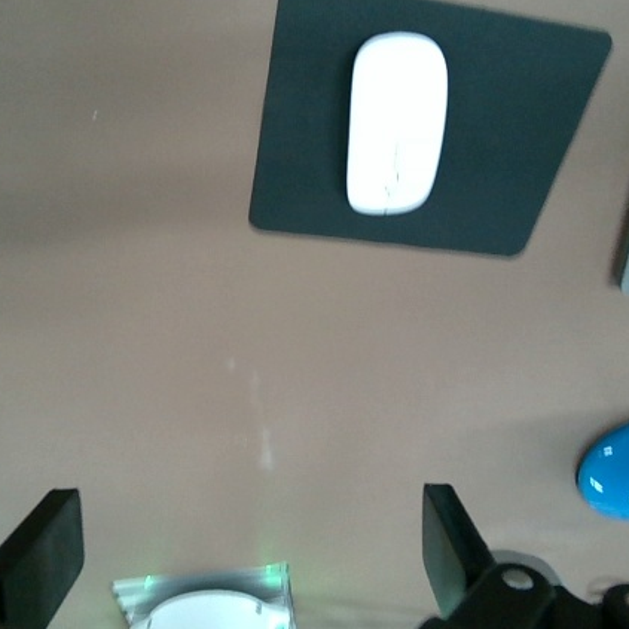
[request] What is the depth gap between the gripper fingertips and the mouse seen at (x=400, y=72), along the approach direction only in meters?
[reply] 0.182m
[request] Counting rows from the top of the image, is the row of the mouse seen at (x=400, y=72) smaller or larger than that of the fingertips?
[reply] smaller
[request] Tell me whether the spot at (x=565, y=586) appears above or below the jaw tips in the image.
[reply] below
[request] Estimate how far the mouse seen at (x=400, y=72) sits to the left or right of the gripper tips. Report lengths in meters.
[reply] 0.073m right
